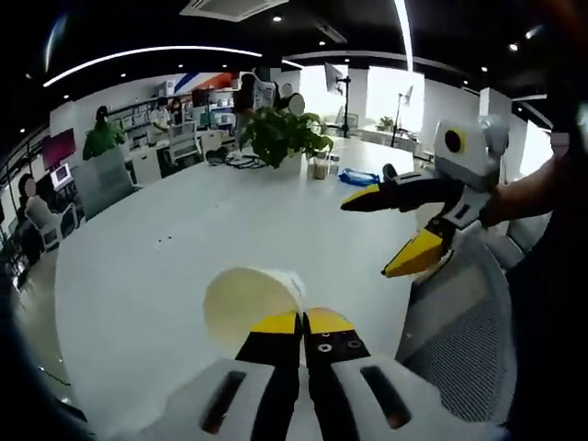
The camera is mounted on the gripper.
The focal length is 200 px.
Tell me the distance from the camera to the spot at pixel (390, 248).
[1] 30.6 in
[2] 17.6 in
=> 2
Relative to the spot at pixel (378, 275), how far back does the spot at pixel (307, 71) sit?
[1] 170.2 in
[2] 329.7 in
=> 1
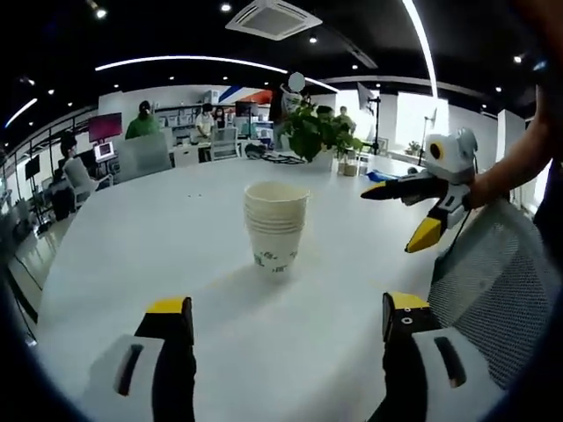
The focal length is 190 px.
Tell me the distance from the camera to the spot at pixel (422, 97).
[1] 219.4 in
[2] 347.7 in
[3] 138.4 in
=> 3
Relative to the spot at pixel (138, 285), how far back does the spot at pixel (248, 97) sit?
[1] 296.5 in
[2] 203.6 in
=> 2
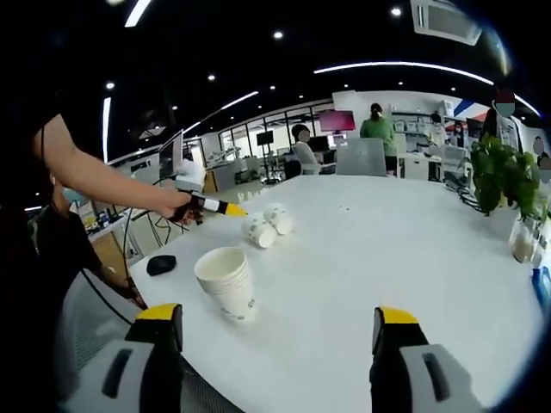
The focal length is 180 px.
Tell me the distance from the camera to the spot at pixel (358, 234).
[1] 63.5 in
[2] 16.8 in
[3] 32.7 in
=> 2
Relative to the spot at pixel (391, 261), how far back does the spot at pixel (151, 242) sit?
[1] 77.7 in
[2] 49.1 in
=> 2
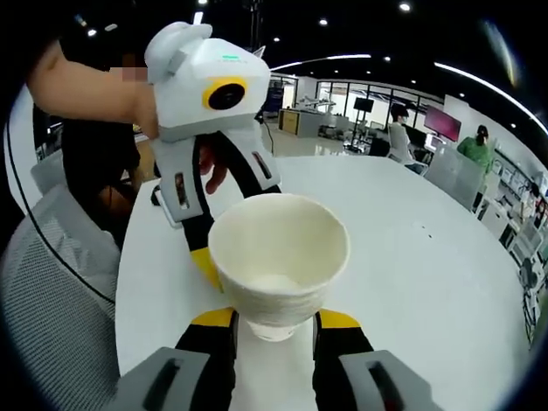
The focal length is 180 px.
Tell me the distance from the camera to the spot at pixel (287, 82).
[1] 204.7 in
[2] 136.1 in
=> 1
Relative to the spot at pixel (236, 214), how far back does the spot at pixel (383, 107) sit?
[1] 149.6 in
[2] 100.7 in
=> 1
